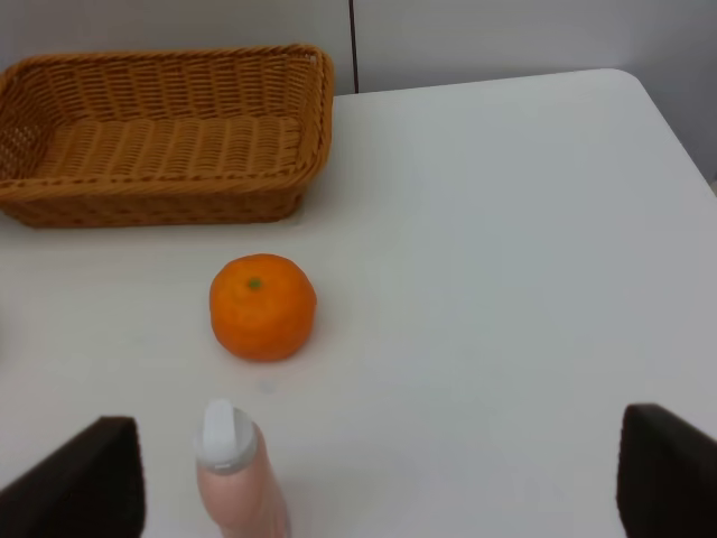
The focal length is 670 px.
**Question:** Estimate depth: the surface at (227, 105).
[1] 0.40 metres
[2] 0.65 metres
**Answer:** [2] 0.65 metres

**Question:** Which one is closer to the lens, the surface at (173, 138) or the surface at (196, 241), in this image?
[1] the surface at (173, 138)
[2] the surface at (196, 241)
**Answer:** [2] the surface at (196, 241)

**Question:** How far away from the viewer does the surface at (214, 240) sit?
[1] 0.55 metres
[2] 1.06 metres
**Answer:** [1] 0.55 metres

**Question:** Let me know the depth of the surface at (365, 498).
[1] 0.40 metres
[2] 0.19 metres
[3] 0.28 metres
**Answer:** [1] 0.40 metres

